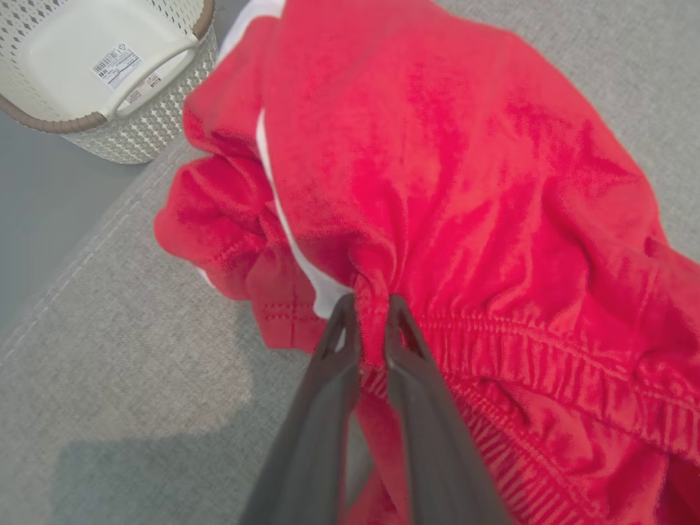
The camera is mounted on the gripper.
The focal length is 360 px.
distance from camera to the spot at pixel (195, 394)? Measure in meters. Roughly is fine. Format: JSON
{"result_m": 0.12}

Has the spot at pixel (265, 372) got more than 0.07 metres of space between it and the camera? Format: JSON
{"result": true}

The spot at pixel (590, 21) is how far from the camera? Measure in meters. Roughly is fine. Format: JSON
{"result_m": 0.15}

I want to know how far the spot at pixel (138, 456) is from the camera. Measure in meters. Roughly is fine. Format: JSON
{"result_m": 0.12}

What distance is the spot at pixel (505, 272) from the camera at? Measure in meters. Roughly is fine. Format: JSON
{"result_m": 0.12}

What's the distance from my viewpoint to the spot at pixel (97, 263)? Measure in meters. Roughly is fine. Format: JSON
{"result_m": 0.14}

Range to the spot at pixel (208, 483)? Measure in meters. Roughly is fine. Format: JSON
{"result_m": 0.12}

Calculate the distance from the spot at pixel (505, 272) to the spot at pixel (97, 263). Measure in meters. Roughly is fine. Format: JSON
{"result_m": 0.14}

